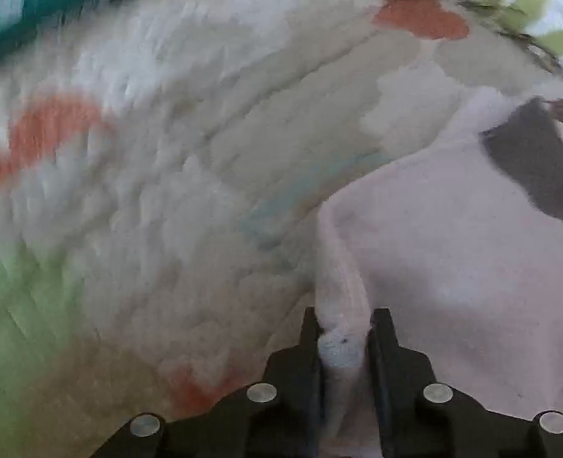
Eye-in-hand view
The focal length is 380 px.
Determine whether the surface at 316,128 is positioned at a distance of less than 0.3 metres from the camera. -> yes
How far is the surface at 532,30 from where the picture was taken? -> 0.258 metres
